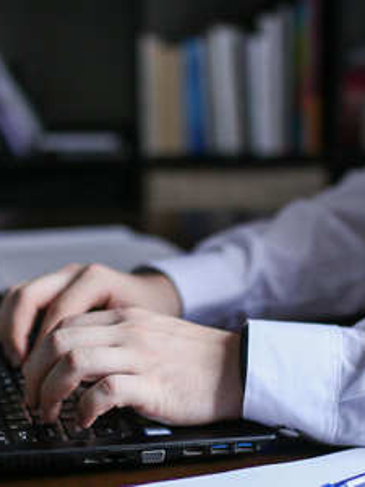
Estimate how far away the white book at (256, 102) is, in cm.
245.1
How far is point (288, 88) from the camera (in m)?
2.463
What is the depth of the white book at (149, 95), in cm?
246.9
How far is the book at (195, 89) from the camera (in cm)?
247.1
